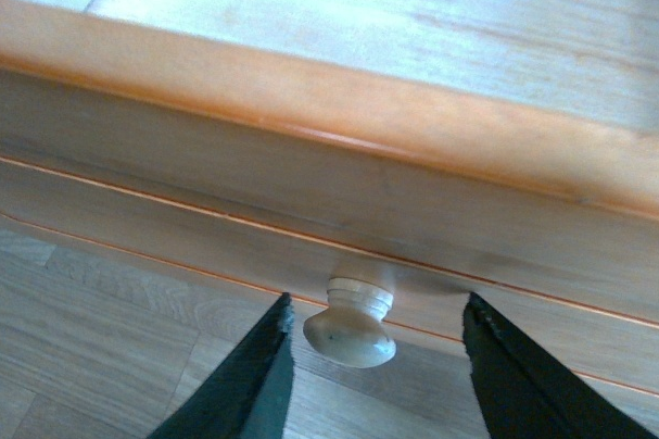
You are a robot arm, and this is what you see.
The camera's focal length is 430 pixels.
The horizontal and vertical correction to target the round knob located at (349, 334) is 5 mm left and 10 mm down.
The estimated depth of the round knob located at (349, 334) from the camera is 105 mm.
